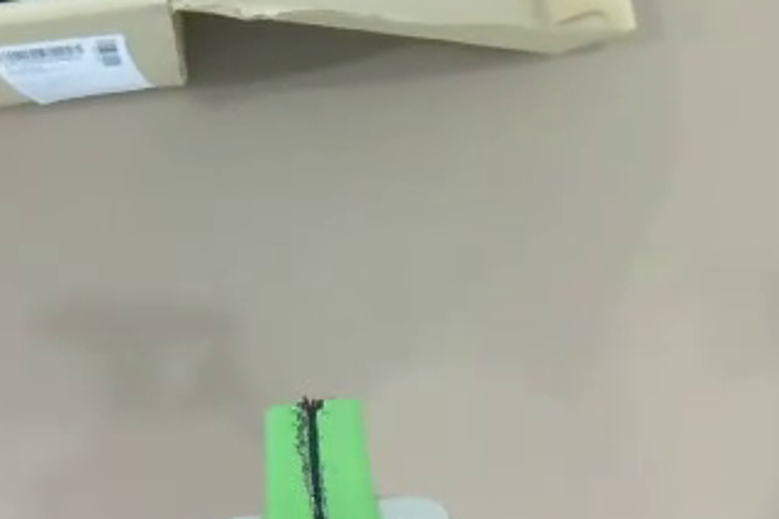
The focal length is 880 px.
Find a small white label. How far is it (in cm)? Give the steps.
Pixel: (64, 64)
Opposite edges: (1, 77), (134, 62)
Size in pixels = sqrt((134 - 1)**2 + (77 - 62)**2) = 134 px
Actual size ~ 5.3 cm
Distance from the camera = focal length * actual size / size in pixels = 880 * 5.3 / 134 = 34.8 cm
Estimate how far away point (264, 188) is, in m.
0.392
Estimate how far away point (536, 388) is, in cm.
39.0
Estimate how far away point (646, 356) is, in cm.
39.4
